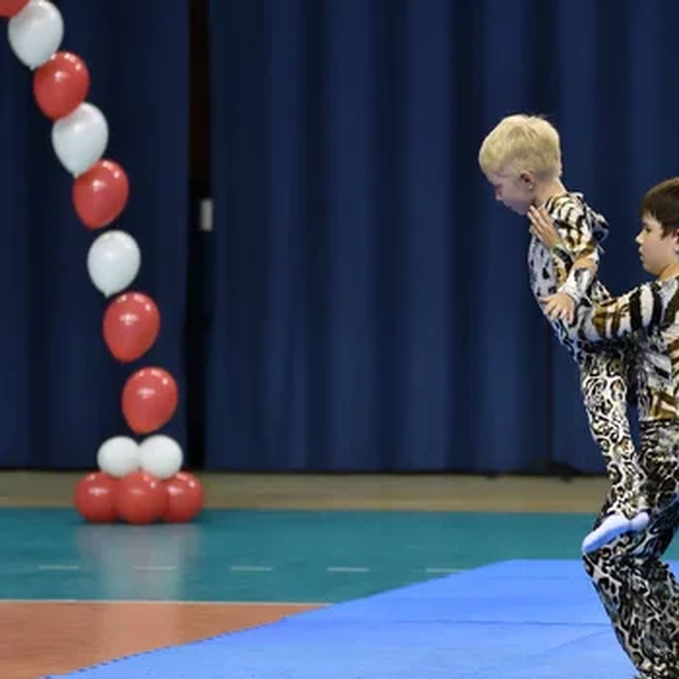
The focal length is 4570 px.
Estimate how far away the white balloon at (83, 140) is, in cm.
1901.6
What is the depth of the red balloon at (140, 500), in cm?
1929.7
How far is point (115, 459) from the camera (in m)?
19.516
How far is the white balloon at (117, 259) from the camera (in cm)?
1931.2
